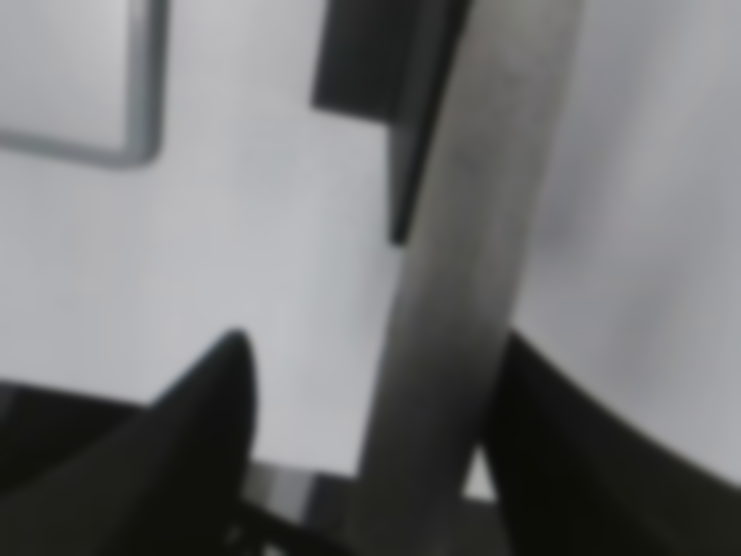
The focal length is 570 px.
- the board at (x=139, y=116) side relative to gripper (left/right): left
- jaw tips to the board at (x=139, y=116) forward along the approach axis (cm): 12.2
